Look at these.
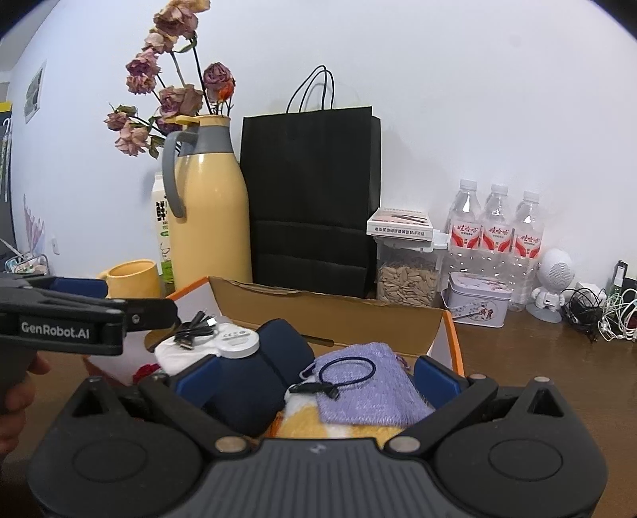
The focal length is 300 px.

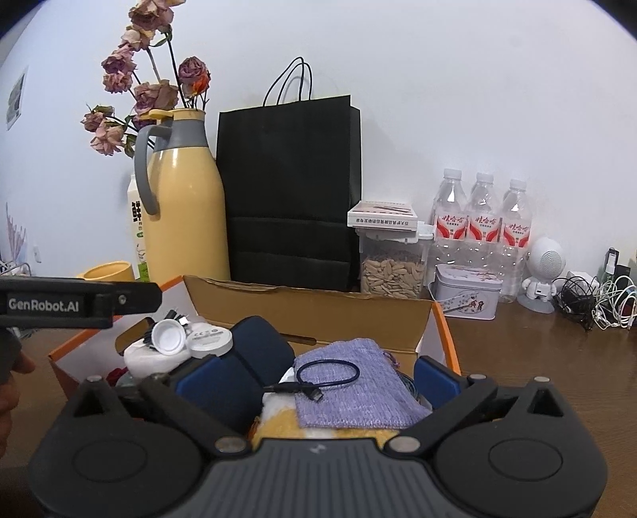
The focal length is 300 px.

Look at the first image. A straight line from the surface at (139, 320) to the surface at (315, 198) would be 15.2 inches long.
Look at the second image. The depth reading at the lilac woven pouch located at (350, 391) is 7.7 inches.
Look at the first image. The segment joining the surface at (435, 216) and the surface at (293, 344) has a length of 15.3 inches.
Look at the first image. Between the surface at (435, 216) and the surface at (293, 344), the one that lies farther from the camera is the surface at (435, 216).
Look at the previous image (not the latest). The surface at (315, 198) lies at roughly 18.8 inches from the camera.
